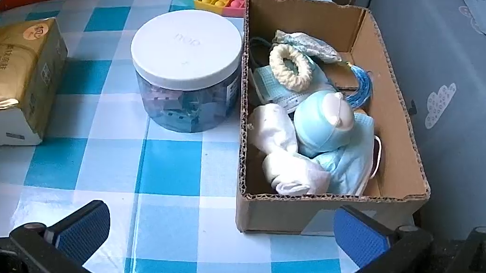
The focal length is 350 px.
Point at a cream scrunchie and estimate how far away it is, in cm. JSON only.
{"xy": [290, 67], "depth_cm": 31.8}
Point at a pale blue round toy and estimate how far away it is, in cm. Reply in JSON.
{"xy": [322, 123], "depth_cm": 24.2}
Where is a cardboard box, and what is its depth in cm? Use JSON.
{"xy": [393, 90], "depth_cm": 27.2}
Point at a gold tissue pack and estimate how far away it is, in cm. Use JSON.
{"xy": [10, 80], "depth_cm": 27.5}
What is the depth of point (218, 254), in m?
0.25
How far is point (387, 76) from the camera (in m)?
0.29
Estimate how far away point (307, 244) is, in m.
0.26
